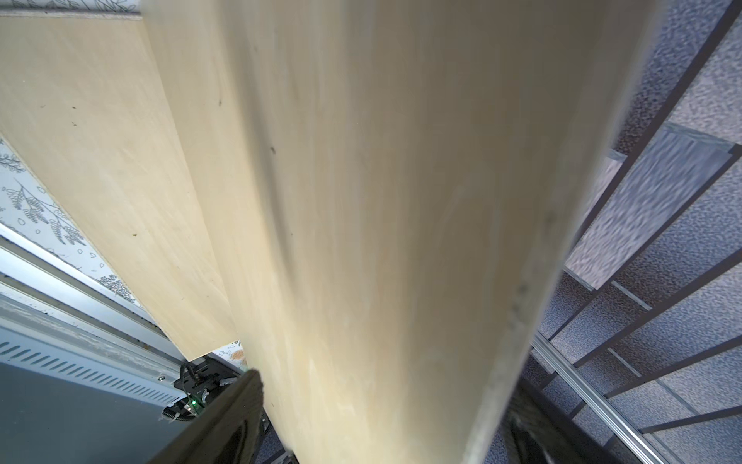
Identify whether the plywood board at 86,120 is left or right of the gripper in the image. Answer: Left.
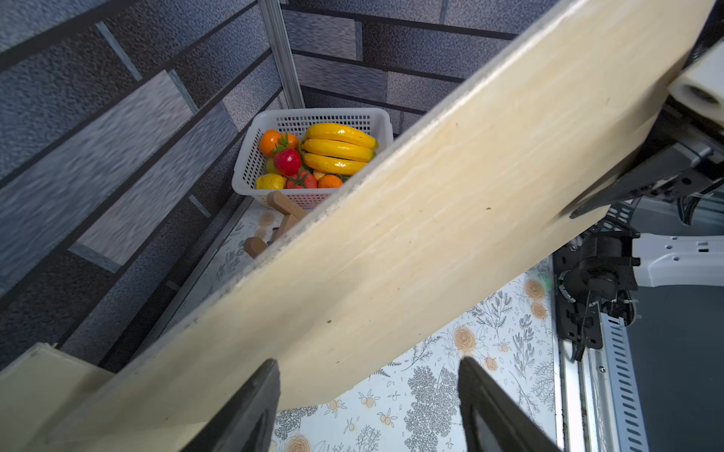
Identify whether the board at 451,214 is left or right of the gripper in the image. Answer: Right.
